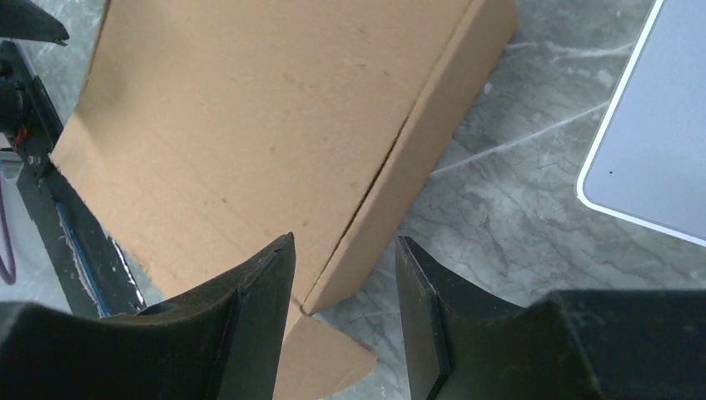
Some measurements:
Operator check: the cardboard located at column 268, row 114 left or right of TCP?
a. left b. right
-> a
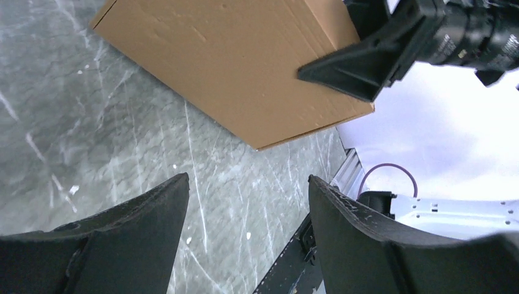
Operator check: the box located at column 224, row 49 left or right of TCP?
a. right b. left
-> b
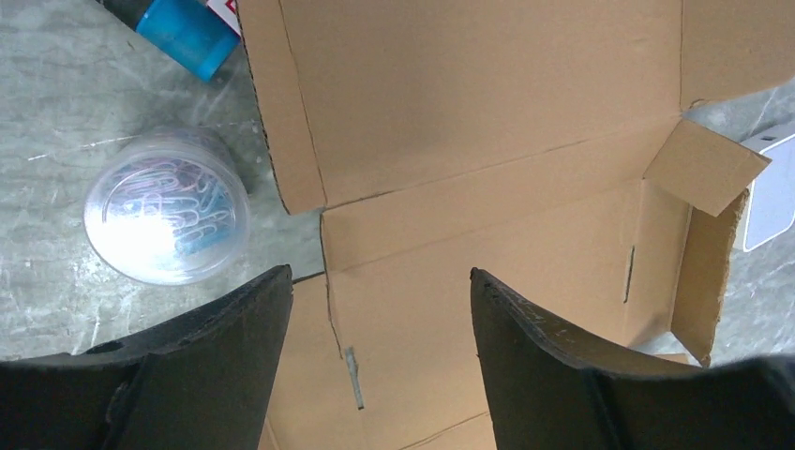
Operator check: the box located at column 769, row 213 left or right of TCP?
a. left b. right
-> b
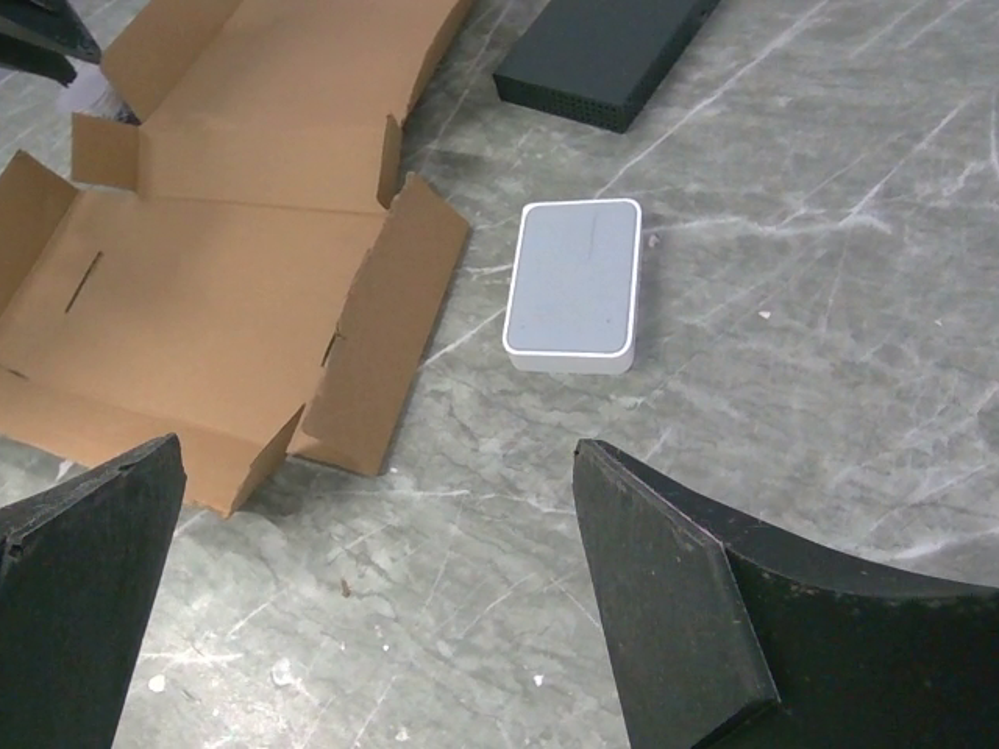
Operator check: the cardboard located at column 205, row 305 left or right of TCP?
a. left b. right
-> a
